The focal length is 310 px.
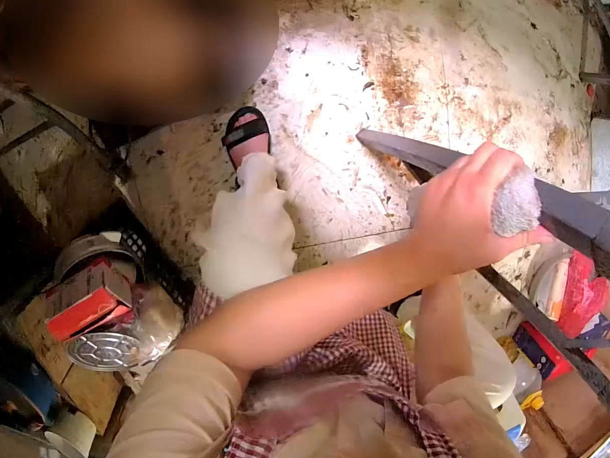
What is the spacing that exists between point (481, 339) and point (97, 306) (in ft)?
2.581

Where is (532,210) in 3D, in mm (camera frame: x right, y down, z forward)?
(159, -14, 173)

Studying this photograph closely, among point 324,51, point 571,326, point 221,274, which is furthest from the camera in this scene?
point 571,326

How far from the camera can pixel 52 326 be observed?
46.4cm

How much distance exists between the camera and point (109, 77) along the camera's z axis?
0.564m

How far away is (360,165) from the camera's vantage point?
72.4cm

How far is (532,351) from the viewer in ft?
3.041

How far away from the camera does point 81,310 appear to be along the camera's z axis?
465 millimetres

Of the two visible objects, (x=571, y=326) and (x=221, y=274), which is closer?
(x=221, y=274)

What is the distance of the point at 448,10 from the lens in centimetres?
58.8

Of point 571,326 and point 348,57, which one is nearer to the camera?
point 348,57

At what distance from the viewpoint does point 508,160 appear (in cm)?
19.7

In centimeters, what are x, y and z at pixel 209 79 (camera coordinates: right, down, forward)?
(-21.1, -32.9, 60.2)

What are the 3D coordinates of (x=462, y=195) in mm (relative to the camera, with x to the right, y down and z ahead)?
(119, -26, 212)

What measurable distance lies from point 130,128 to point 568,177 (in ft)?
4.465

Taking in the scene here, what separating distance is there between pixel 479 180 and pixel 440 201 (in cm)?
3.8

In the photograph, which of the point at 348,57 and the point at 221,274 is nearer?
the point at 221,274

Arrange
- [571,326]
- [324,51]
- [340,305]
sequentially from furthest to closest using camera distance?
[571,326], [324,51], [340,305]

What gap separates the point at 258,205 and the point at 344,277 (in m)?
0.180

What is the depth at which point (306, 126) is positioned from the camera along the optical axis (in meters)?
0.675

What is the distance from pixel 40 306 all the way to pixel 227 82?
0.676m

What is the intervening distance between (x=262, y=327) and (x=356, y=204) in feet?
1.834

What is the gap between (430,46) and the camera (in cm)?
62.0
